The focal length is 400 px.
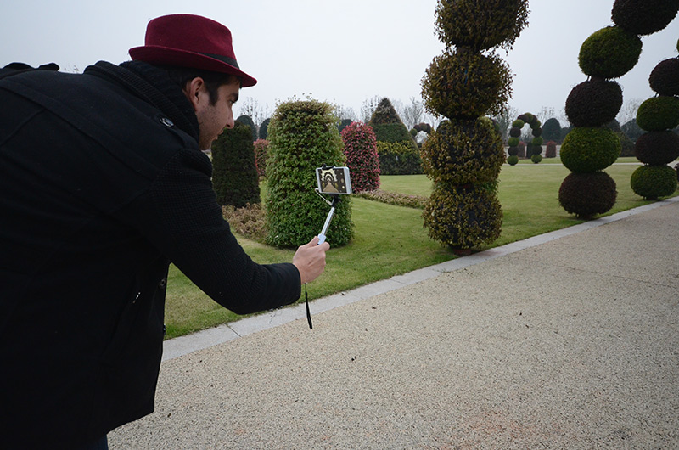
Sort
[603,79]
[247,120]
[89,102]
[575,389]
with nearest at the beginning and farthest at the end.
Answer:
[89,102] < [575,389] < [603,79] < [247,120]

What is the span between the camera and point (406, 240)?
8.27 meters

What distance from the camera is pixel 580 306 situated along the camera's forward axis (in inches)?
183

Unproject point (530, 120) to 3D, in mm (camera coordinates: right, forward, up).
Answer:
(17902, 37375, 9805)

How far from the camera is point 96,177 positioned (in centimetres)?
105

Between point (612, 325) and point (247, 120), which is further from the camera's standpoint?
point (247, 120)

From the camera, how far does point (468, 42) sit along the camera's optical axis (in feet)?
20.8

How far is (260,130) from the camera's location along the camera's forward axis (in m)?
41.8

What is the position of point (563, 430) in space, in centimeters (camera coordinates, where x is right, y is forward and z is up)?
(143, 256, -132)

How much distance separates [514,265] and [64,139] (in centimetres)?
643

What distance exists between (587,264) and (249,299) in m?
6.64

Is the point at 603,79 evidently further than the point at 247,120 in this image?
No

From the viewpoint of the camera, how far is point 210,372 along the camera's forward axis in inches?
129

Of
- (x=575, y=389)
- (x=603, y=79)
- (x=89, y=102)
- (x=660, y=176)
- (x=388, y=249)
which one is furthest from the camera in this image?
(x=660, y=176)

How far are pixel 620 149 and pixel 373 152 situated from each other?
773 centimetres

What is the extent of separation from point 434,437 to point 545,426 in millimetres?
752

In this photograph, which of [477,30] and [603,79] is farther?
[603,79]

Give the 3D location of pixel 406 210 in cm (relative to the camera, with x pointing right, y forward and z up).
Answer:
(211, 1250, 44)

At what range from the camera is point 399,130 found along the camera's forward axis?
2638cm

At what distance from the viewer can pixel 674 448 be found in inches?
94.4

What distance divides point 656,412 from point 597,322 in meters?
1.60

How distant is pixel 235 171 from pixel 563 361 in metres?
9.70

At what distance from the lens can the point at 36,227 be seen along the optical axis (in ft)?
3.43
